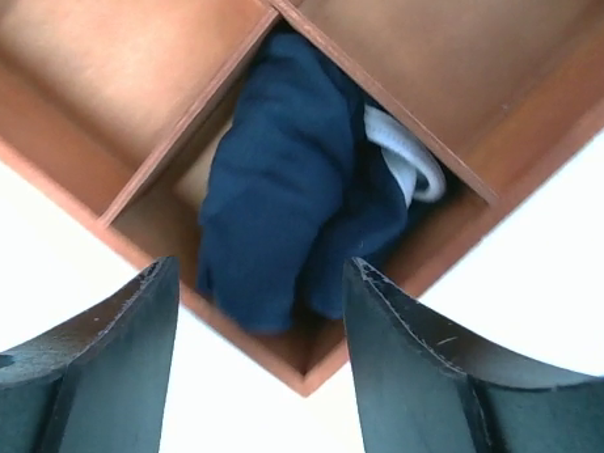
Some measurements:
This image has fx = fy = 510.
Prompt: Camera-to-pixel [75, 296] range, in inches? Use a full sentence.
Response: Along the camera's viewing axis, pixel [75, 296] is 8.5 inches out.

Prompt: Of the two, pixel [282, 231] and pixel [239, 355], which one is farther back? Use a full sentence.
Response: Comparing pixel [239, 355] and pixel [282, 231], the more distant object is pixel [239, 355].

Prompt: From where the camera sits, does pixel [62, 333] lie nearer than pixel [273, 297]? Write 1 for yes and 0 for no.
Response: 1

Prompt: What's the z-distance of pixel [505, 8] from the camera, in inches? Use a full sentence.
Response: Looking through the camera, pixel [505, 8] is about 7.0 inches away.

